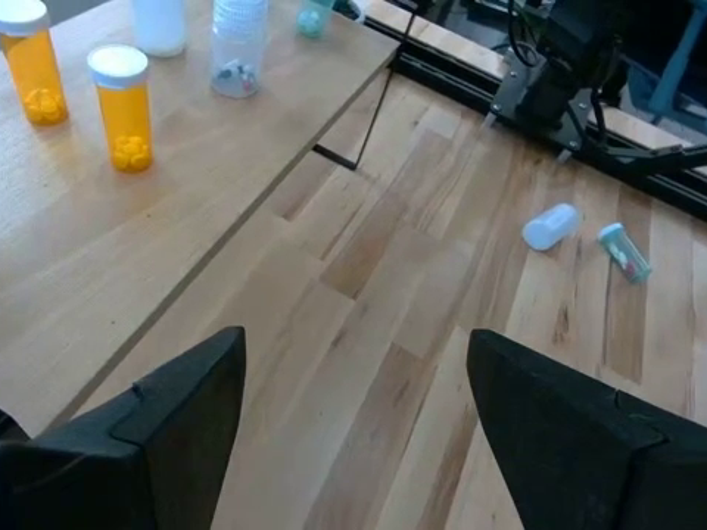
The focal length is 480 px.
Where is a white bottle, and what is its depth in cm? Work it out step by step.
Pixel: (161, 22)
Edge pixels: (134, 28), (186, 28)
Size in pixels = 186 − 134 = 52 px
Real size ≈ 3.3 cm
Depth = focal length × real size ÷ size in pixels = 480 × 3.3 ÷ 52 = 30.5 cm
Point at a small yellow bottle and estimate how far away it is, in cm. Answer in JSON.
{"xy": [118, 64], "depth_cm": 21.7}
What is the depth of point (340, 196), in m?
0.49
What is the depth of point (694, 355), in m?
0.46
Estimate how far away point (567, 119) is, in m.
0.62
